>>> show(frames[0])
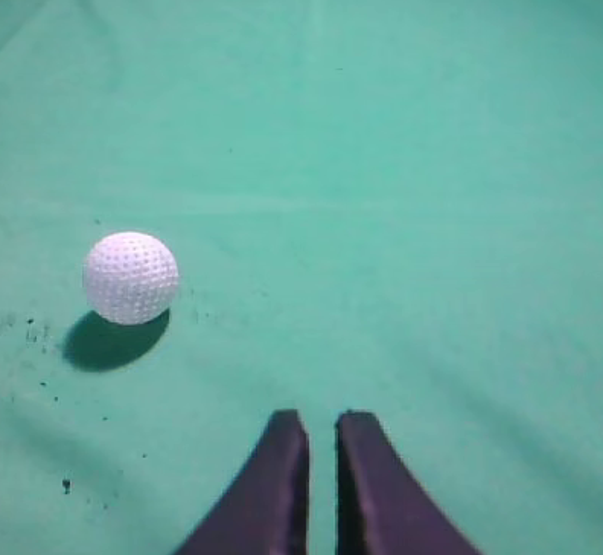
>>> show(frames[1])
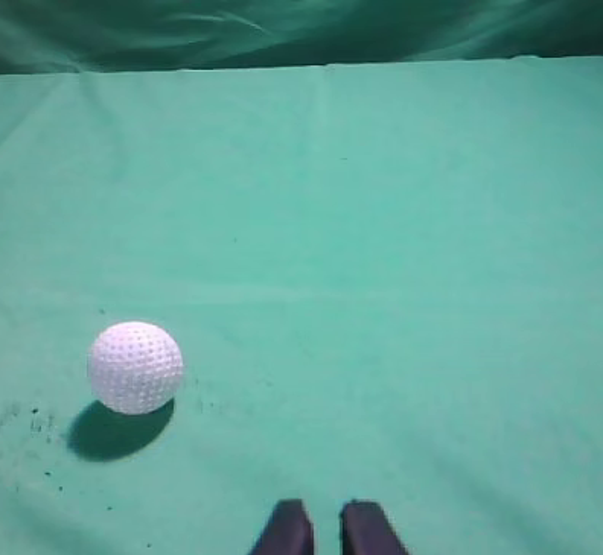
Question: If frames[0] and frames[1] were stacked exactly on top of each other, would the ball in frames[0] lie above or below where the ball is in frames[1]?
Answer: above

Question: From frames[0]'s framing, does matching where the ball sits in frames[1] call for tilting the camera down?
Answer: no

